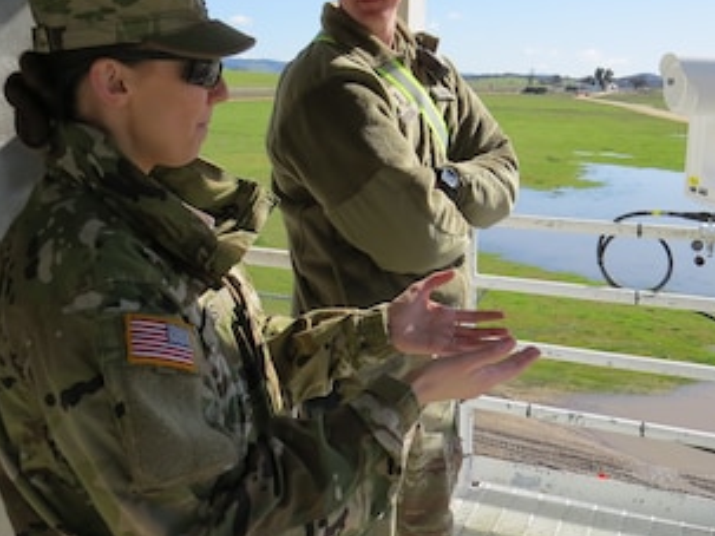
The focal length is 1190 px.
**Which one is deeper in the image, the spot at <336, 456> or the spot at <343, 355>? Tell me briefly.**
The spot at <343, 355>, by depth.

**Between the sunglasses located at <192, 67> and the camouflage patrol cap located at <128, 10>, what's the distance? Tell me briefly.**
Roughly 0.10 metres.

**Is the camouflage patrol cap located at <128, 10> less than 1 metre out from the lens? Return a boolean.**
false

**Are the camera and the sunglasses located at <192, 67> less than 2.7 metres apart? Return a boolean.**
true

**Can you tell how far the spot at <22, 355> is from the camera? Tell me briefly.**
Close to 1.31 metres.

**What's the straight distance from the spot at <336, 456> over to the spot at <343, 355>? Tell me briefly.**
0.29 metres

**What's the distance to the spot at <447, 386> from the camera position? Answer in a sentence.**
That's 1.44 metres.

